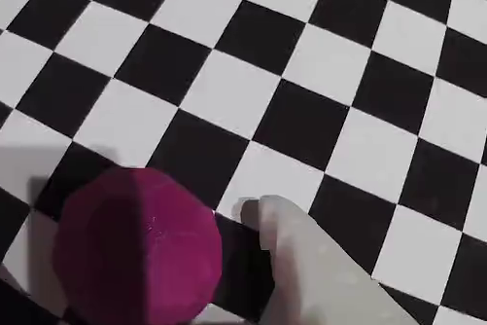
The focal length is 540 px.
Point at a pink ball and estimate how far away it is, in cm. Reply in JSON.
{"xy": [139, 249], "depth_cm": 9.1}
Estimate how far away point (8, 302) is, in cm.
11.2
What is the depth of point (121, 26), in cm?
14.9
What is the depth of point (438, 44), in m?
0.146
